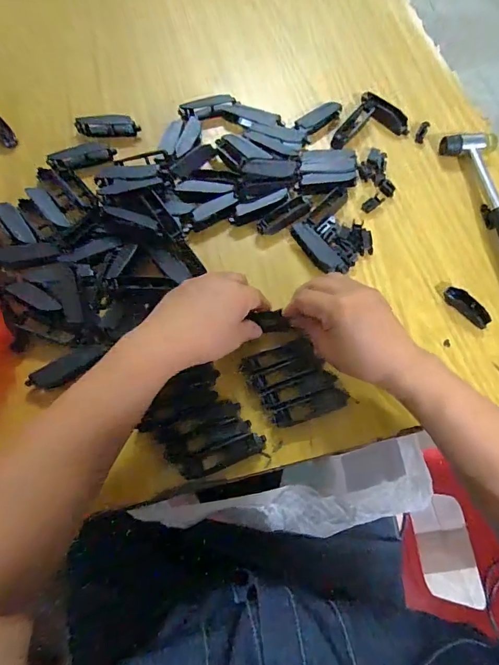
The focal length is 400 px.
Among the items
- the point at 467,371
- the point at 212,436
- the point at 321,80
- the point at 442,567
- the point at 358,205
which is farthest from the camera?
the point at 442,567

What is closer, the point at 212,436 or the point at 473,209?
the point at 212,436

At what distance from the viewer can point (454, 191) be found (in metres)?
0.47

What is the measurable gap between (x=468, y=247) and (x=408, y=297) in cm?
10.0

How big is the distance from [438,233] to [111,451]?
404mm

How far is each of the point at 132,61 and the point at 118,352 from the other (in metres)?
0.46

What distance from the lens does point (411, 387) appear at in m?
0.30

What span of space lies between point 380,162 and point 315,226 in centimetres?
12.9

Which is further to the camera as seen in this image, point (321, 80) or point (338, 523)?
point (321, 80)

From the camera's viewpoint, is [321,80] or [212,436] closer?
[212,436]

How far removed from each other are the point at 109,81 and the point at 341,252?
0.39 meters

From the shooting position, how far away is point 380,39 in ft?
1.85

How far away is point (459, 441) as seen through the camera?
0.29 metres

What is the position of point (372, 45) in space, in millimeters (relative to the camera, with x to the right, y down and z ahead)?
(175, -406, 562)

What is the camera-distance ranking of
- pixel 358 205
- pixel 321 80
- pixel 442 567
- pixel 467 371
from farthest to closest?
1. pixel 442 567
2. pixel 321 80
3. pixel 358 205
4. pixel 467 371

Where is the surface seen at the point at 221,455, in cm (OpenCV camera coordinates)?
(-2.5, 10.7, 34.4)

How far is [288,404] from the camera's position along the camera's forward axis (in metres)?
0.36

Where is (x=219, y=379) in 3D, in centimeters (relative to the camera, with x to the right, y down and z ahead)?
(-2.8, 4.4, 37.2)

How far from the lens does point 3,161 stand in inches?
18.39

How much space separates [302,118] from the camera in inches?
19.30

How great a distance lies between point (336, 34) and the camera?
1.868 ft

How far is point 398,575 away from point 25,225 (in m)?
0.61

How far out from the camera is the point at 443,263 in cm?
43.3
